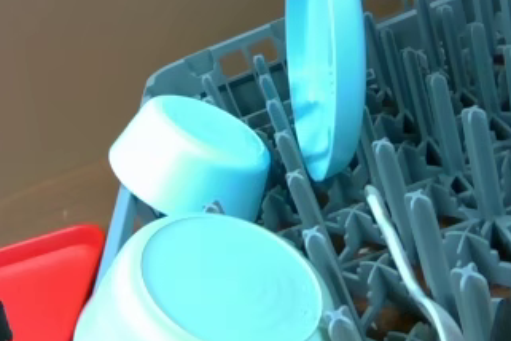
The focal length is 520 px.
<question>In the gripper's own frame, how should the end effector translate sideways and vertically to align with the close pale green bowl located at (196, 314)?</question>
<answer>2.0 cm to the left, 7.6 cm down.</answer>
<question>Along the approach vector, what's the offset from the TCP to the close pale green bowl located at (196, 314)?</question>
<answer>8.0 cm.</answer>
